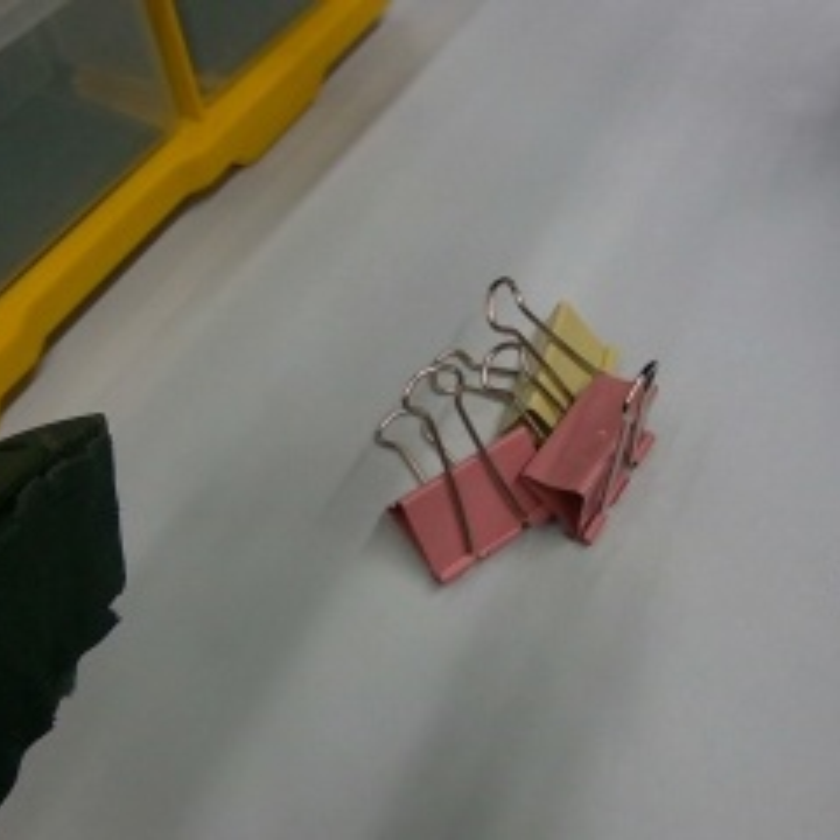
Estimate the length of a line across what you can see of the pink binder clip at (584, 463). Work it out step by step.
True size ≈ 4.5 cm
Endpoints: (555, 513), (636, 378)
Apparent size = √((636 - 555)² + (513 - 378)²) = 157 px
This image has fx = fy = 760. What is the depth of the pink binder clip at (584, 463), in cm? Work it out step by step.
Depth = focal length · true size / apparent size = 760 · 4.5 / 157 = 21.8 cm
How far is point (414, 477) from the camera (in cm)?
22.5
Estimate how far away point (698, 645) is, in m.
0.20
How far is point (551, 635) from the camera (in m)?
0.20
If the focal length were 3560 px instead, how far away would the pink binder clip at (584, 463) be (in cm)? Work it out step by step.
Depth = focal length · true size / apparent size = 3560 · 4.5 / 157 = 102.0 cm
